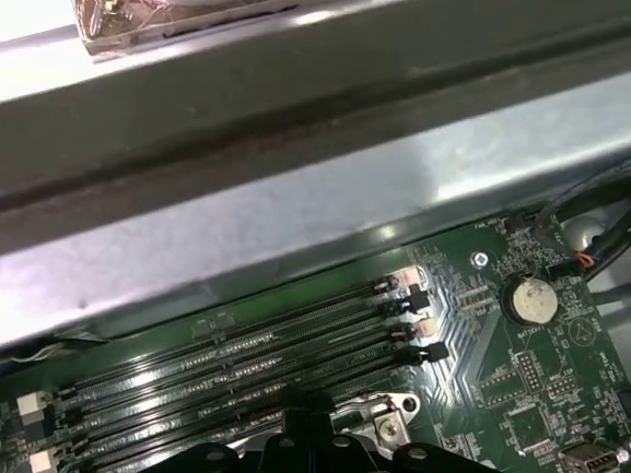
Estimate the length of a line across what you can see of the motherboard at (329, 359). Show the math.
Actual size ≈ 24.5 cm
Endpoints: (44, 360), (618, 358)
Apparent size = √((618 - 44)² + (360 - 358)²) = 574 px
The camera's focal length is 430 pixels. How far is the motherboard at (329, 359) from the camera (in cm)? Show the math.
Depth = focal length · actual size / apparent size = 430 · 24.5 / 574 = 18.4 cm
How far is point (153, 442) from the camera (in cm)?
17.0
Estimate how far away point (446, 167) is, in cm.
3.8
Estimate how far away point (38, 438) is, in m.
0.15
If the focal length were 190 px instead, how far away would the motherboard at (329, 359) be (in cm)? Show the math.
Depth = focal length · actual size / apparent size = 190 · 24.5 / 574 = 8.1 cm
